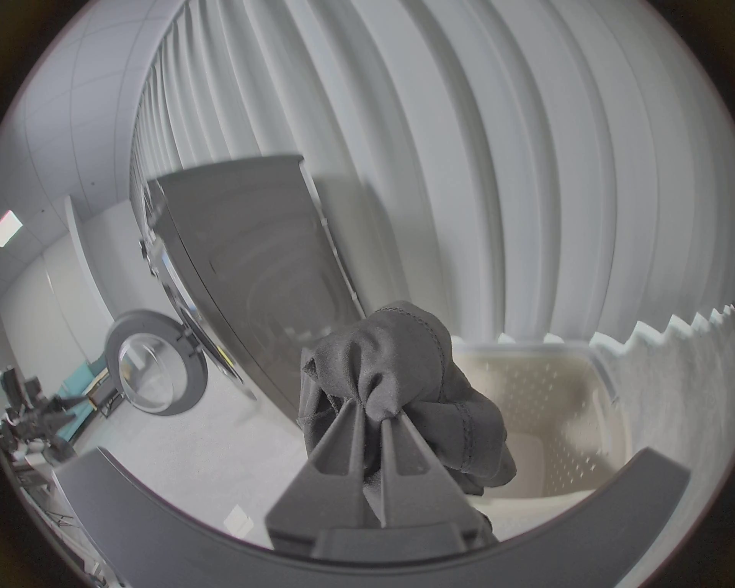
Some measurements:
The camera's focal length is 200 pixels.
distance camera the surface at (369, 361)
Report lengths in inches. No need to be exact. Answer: It's roughly 3 in from the lens.
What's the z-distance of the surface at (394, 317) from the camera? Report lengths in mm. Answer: Its depth is about 104 mm.
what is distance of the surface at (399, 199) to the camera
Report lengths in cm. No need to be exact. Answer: Maybe 56 cm.
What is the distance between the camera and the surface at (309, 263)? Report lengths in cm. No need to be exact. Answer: I'd estimate 50 cm.
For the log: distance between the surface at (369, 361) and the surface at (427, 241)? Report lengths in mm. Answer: Straight line: 608 mm.
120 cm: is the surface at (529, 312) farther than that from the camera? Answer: No
